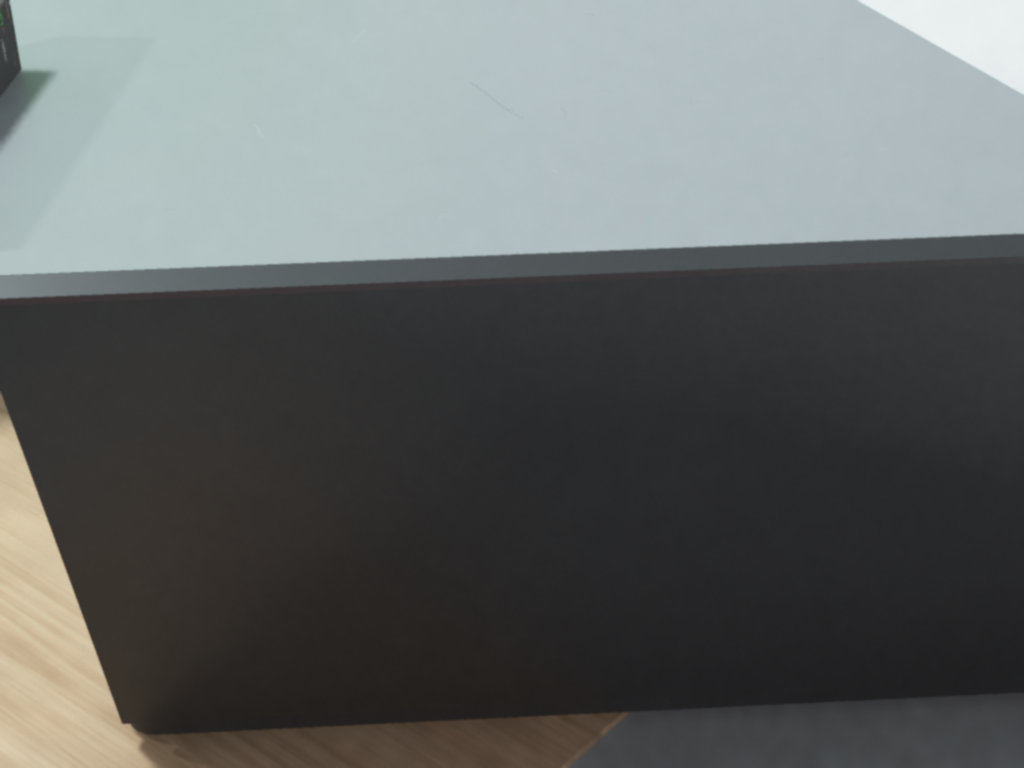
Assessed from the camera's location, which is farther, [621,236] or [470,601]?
[621,236]

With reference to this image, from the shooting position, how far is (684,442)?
1.431 feet

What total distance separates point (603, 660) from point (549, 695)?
0.079 feet

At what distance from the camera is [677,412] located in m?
0.426

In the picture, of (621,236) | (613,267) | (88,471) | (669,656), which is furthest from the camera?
(621,236)

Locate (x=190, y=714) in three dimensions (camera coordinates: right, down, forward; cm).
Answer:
(-9.0, 9.2, 53.1)

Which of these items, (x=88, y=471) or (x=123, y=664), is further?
(x=123, y=664)

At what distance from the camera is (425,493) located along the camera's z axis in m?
0.447

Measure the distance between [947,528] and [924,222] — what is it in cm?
34.2

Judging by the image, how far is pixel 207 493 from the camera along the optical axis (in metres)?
0.442

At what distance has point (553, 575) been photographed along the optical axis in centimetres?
48.1

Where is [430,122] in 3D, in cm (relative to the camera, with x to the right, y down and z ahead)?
(-3.8, -12.2, 88.3)

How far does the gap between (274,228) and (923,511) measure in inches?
15.79

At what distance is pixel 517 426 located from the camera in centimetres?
42.7

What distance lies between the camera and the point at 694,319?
1.310ft

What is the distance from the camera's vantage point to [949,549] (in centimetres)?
48.1

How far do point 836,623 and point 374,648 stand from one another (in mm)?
124
